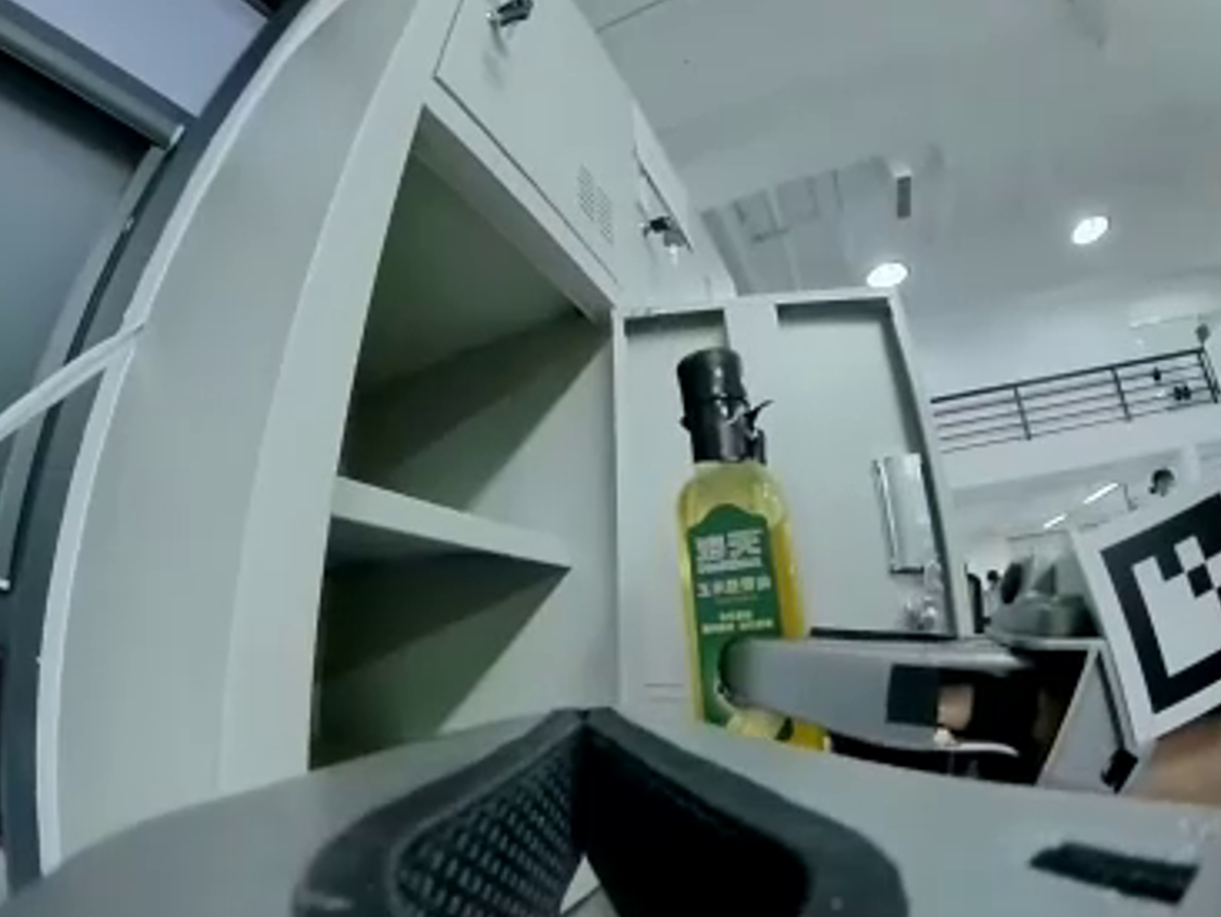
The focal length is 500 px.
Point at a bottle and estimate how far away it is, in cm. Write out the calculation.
Location: (732, 515)
Endpoints: (681, 561), (793, 545)
Size in the image = sqrt((793 - 681)**2 + (561 - 545)**2) = 113 px
True size ~ 4.6 cm
Distance from the camera = focal length * true size / size in the image = 500 * 4.6 / 113 = 20.4 cm
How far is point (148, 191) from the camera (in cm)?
67.3
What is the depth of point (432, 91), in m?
0.26
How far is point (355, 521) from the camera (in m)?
0.25
